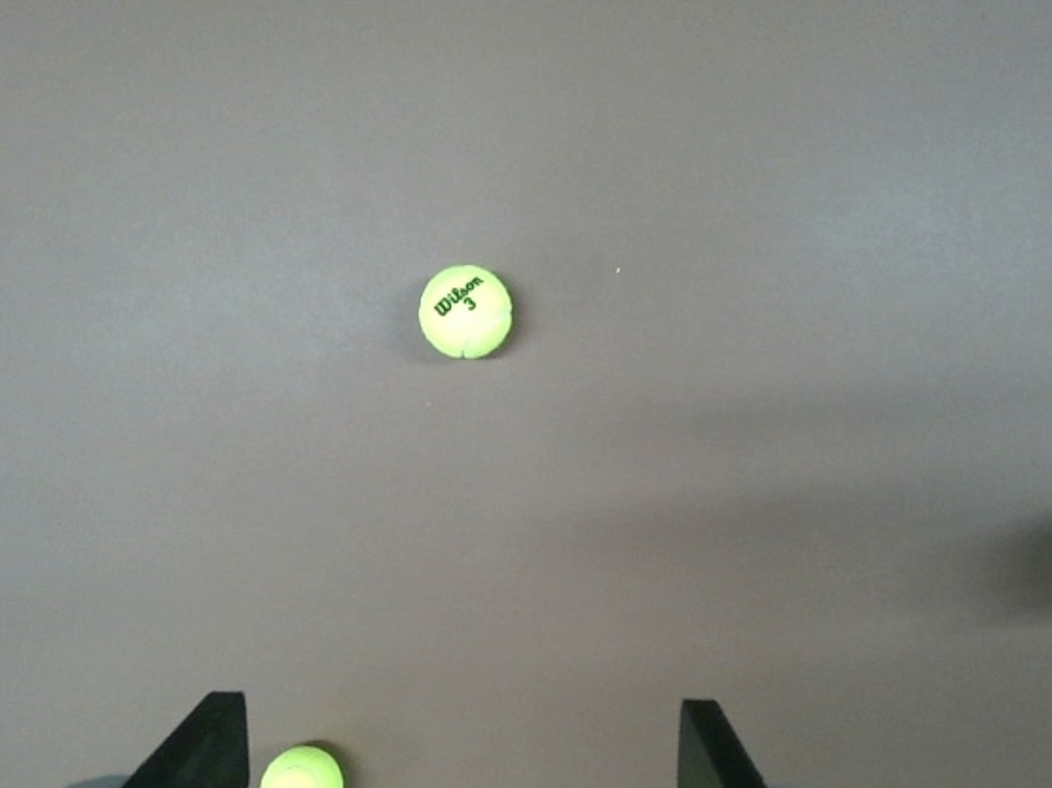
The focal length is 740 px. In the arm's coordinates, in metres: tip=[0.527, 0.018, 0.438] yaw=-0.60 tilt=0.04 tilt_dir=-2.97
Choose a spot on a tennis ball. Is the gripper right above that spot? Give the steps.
Tennis ball: at (463, 302)
Where the gripper would land: (515, 474)
Offset right in the picture: about -0.033 m
Offset up in the picture: about 0.134 m
Picture right, in the arm's axes = (cos(yaw), sin(yaw)) = (cos(-0.60), sin(-0.60)) = (0.825, -0.565)
Picture up, in the arm's axes = (-sin(yaw), cos(yaw)) = (0.565, 0.825)
Move = offset right * picture right + offset up * picture up = -0.033 * (0.825, -0.565) + 0.134 * (0.565, 0.825) = (0.048, 0.129) m
New position = tip + move = (0.527, 0.018) + (0.048, 0.129) = (0.575, 0.147) m
Length of the move = sqrt(0.048^2 + 0.129^2) = 0.138 m
Lined up (within 0.02 m)? 0.138 >= 0.02, so no
